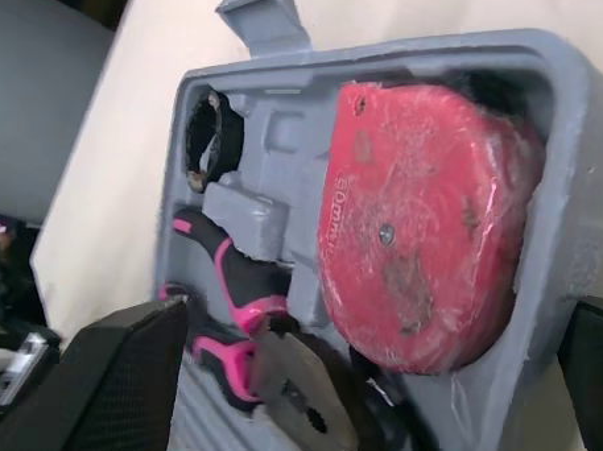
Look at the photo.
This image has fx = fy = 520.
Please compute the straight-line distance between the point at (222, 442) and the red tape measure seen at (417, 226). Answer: It's about 11.4 cm.
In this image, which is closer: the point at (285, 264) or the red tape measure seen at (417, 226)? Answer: Going with the red tape measure seen at (417, 226).
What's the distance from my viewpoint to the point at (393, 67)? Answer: It's roughly 11.4 cm from the lens.
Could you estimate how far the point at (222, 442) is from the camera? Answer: About 17.1 cm.
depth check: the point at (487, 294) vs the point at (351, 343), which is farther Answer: The point at (351, 343) lies farther out.
